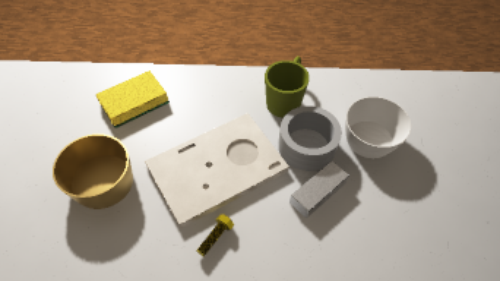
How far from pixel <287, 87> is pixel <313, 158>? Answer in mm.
177
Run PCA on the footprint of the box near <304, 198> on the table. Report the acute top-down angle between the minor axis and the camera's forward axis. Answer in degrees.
42
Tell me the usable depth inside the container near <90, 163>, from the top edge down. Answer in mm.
48
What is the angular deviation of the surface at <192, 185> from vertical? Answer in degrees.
90
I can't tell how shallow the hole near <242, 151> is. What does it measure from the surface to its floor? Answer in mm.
5
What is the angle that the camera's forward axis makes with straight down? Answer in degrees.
36
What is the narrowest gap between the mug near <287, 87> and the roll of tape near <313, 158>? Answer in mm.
15
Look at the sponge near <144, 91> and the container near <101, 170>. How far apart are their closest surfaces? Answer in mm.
57
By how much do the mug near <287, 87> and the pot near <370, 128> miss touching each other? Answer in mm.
78
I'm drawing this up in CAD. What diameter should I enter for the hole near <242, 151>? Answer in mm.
54
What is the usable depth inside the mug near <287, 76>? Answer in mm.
70
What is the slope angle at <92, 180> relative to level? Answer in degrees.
0
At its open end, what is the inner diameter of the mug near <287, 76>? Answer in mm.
67
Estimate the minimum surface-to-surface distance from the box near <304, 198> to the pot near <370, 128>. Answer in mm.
49
